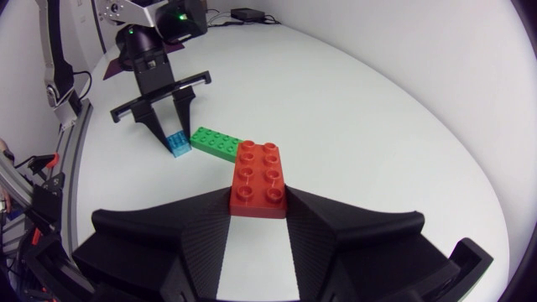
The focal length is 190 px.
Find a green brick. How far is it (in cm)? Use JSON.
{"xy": [215, 143], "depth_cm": 27.8}
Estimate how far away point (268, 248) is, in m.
0.197
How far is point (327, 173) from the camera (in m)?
0.269
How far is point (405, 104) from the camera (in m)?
0.417
